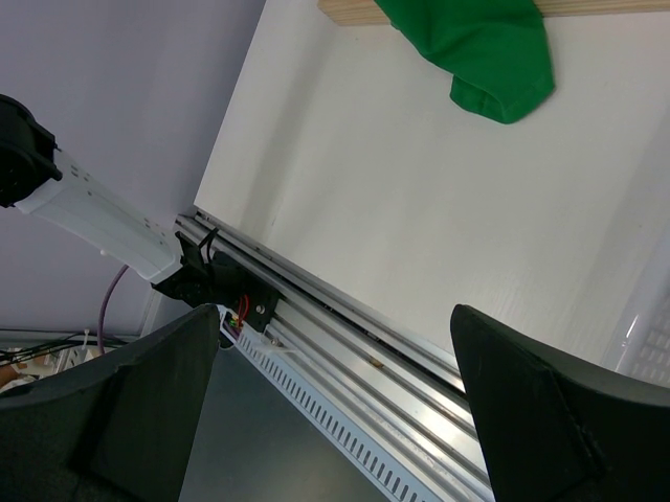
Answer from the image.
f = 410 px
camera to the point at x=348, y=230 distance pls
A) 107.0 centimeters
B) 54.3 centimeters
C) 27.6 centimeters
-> B)
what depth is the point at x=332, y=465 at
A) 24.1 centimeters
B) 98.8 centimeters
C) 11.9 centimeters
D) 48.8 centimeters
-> D)
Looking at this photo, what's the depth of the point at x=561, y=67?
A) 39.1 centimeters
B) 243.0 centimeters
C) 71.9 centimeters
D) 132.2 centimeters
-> A)
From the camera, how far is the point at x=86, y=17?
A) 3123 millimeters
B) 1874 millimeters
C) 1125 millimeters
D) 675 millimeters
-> D)
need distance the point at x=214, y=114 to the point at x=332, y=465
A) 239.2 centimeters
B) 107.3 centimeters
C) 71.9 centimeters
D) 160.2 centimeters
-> C)
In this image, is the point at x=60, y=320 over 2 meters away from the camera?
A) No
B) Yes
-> A)
